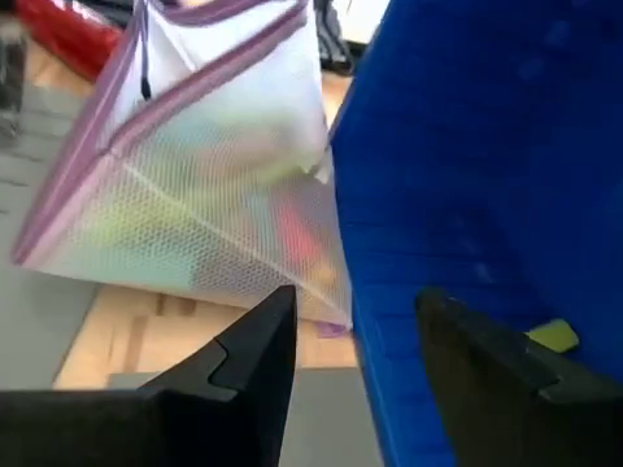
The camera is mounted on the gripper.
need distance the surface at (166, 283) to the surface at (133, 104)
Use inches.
5.1
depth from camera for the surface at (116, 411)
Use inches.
1.4
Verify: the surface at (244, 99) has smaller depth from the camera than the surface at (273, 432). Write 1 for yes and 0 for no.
0
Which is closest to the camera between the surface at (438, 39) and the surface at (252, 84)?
surface at (252, 84)
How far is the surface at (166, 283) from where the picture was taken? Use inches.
11.2
